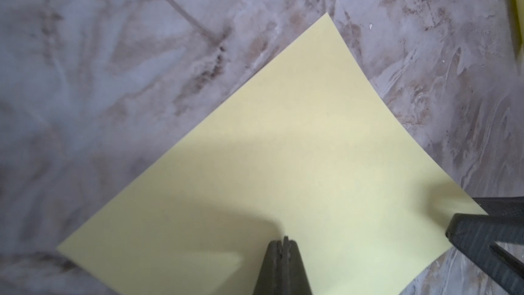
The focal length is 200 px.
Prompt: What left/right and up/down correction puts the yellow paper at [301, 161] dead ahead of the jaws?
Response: 0.009 metres to the right / 0.030 metres up

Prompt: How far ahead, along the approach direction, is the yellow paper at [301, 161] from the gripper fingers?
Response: 0.023 metres

